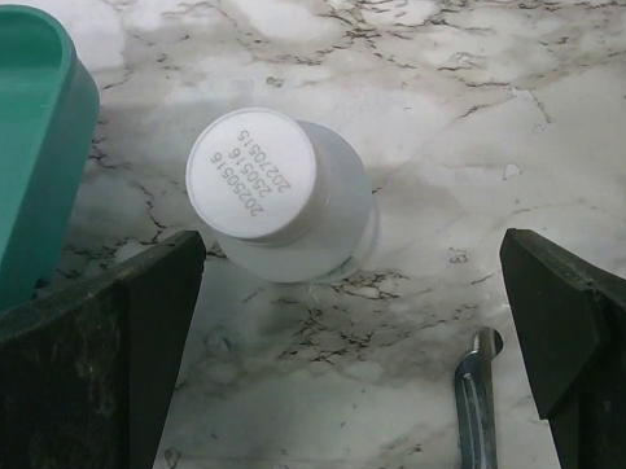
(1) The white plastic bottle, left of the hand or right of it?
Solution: left
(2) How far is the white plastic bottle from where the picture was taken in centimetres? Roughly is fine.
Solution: 11
